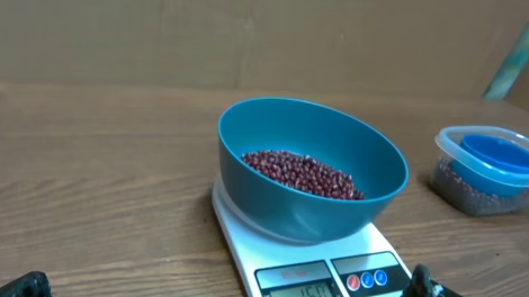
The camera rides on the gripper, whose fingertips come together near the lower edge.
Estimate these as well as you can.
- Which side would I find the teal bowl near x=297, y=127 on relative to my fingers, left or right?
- Pretty sure it's right.
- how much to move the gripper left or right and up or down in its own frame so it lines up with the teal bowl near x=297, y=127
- The sideways and vertical offset from the gripper's axis to the teal bowl near x=297, y=127 is 0.070 metres right and 0.067 metres down.
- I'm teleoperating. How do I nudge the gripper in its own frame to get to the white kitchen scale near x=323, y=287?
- Shift 0.074 metres right, 0.149 metres down and 0.153 metres forward.
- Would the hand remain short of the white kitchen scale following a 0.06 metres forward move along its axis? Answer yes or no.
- yes
